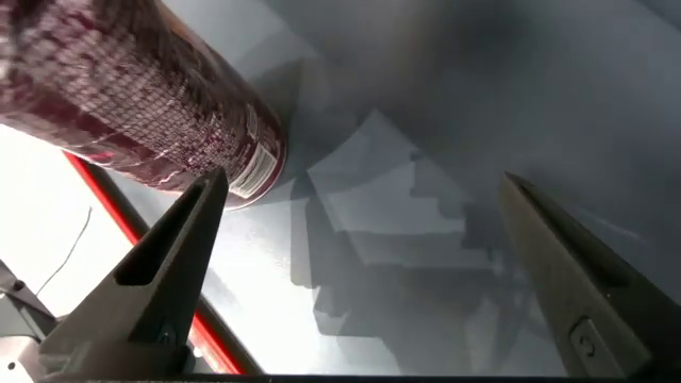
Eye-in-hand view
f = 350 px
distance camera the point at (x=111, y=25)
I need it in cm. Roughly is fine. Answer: 8 centimeters
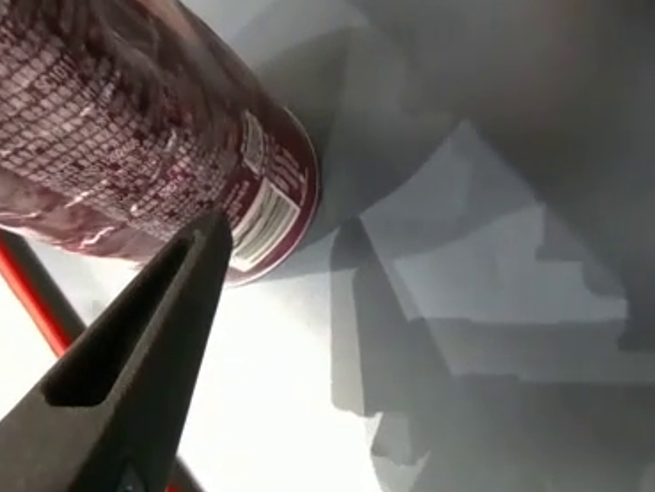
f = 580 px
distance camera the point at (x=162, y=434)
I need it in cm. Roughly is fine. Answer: 9 centimeters
